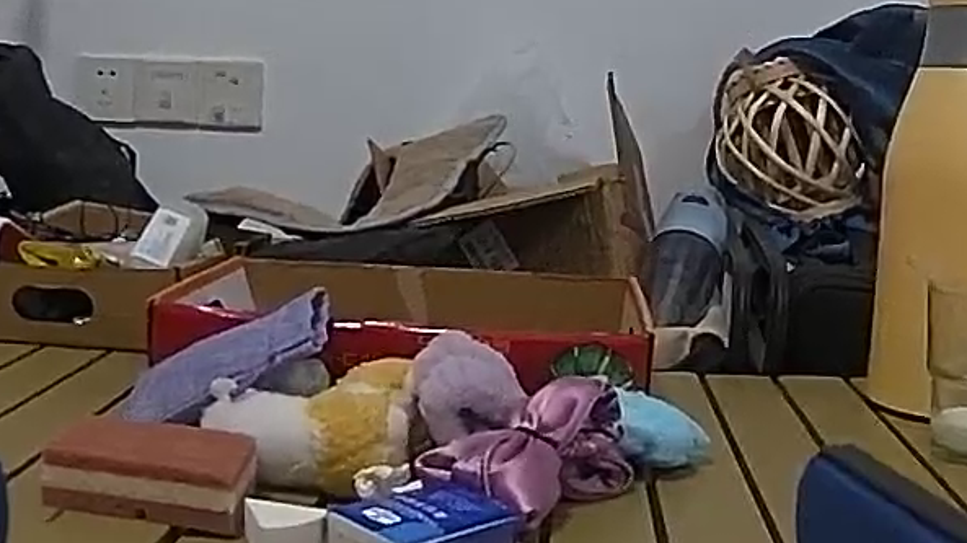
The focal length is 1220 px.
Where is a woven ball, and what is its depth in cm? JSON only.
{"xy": [788, 149], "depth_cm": 133.2}
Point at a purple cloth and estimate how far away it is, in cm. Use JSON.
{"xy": [561, 452], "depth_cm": 62.1}
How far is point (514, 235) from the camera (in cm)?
116.3
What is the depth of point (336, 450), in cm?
62.9
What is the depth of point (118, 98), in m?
1.597
